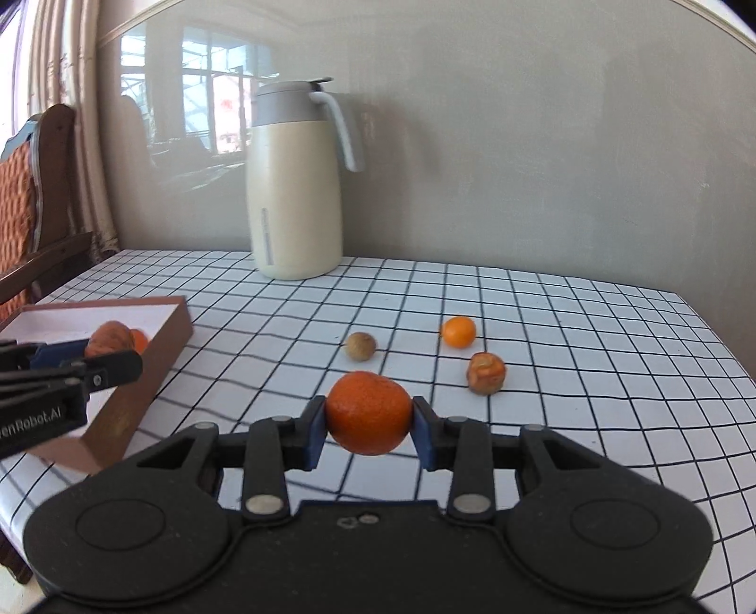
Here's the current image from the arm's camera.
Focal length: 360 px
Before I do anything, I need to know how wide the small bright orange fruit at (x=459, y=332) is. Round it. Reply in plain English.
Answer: The real-world width of the small bright orange fruit at (x=459, y=332) is close to 3 cm.
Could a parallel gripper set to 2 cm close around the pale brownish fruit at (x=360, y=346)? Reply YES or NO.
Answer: NO
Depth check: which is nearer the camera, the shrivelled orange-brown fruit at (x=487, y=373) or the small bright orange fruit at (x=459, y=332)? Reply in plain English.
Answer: The shrivelled orange-brown fruit at (x=487, y=373) and the small bright orange fruit at (x=459, y=332) differ in depth, and the closer of them is the shrivelled orange-brown fruit.
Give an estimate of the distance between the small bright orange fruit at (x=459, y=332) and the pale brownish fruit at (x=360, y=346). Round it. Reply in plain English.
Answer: Between the small bright orange fruit at (x=459, y=332) and the pale brownish fruit at (x=360, y=346), the distance is 9 cm.
